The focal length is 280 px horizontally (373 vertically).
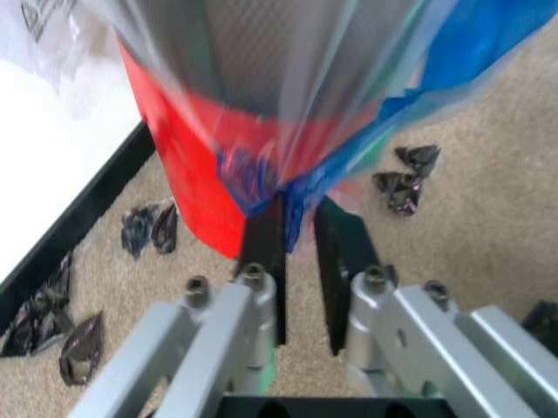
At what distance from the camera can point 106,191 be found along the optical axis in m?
0.478

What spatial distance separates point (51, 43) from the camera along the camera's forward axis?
0.303 m

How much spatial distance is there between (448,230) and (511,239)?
74mm

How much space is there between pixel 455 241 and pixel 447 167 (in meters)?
0.092

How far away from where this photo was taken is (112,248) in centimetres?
46.3

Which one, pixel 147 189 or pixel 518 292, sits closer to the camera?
pixel 518 292

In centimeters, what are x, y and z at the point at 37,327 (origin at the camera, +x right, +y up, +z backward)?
(-36.3, -13.5, -42.4)

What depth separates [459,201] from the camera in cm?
40.0

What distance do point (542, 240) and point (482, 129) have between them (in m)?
0.146

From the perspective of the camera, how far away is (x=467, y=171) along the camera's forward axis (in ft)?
1.360

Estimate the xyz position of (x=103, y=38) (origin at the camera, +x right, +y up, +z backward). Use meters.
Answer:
(-0.240, 0.176, -0.385)

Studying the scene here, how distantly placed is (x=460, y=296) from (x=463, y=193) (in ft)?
0.385

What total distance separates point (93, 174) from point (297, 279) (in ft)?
1.161

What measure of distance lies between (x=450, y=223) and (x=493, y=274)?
6.8cm

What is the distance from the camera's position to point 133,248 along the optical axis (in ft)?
1.499

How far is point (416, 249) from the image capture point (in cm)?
38.6

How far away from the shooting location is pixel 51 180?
1.343ft

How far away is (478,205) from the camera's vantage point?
0.393 m

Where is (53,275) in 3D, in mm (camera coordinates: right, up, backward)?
(-363, -81, -453)
